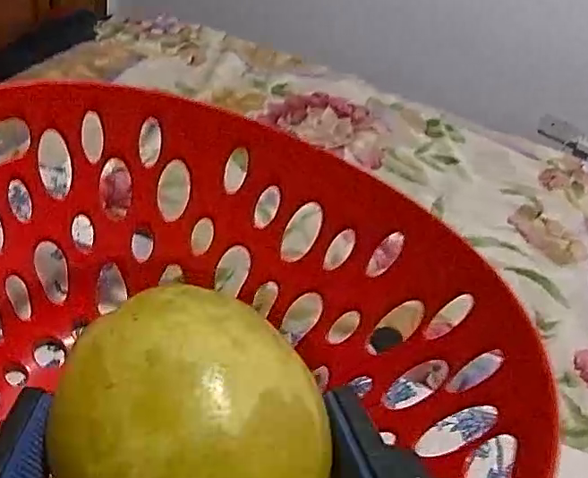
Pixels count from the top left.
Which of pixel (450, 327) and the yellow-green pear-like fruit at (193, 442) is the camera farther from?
Pixel (450, 327).

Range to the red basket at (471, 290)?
18.5 centimeters.

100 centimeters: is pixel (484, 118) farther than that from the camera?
Yes.

